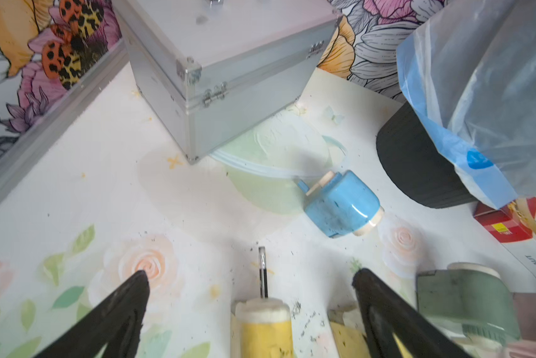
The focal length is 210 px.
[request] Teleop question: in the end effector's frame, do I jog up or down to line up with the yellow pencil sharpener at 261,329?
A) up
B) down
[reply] B) down
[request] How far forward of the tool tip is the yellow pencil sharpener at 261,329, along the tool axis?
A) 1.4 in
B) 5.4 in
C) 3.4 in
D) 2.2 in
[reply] A) 1.4 in
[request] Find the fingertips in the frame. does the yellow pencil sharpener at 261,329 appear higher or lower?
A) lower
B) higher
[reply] A) lower
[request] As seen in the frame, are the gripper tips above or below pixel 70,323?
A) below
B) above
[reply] B) above
